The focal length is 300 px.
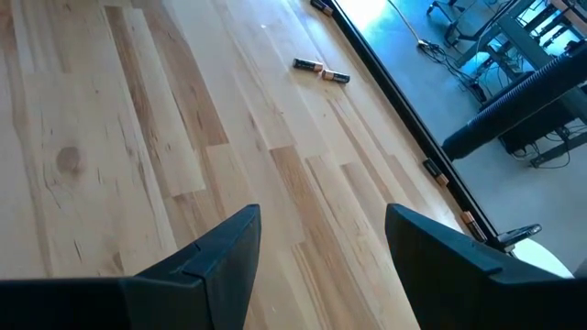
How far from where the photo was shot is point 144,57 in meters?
0.36

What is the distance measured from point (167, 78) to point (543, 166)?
336.3 centimetres

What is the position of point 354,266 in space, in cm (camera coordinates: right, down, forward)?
(6.2, 11.4, 33.4)

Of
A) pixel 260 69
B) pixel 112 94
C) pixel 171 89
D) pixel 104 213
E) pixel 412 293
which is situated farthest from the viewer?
pixel 260 69

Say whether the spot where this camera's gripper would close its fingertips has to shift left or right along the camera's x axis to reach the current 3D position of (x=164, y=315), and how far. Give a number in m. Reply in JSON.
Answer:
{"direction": "left", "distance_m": 0.031}

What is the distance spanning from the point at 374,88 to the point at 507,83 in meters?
3.05

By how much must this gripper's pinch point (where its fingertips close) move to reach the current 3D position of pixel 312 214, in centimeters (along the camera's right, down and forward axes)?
(0.5, 4.0, 23.6)

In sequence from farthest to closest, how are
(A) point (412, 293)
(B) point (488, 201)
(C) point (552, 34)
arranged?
(C) point (552, 34) > (B) point (488, 201) > (A) point (412, 293)

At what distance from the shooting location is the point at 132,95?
32.6 cm

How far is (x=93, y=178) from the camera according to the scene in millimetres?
267

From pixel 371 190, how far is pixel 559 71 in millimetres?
1290

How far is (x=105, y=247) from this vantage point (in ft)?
0.80

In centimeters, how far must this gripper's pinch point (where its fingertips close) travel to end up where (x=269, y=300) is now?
20.4

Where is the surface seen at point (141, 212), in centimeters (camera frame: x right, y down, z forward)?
(-14.4, 4.3, 27.0)

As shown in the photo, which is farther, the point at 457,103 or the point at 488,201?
the point at 457,103

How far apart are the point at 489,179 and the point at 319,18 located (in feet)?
7.16

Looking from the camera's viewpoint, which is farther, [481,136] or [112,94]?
[481,136]

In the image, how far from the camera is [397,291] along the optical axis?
341 mm

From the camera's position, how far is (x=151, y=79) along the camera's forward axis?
0.35 m

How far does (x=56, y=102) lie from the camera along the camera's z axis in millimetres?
287

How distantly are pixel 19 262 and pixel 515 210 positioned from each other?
2644 mm

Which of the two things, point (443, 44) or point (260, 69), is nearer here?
point (260, 69)

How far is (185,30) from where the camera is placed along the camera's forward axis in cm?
41.1

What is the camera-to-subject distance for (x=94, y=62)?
326 mm

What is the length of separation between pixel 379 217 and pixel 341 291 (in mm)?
114

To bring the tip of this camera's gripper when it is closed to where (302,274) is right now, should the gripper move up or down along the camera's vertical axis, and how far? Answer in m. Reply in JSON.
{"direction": "down", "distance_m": 0.094}

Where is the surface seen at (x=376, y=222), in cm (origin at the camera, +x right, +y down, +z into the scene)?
(9.9, 7.4, 38.1)
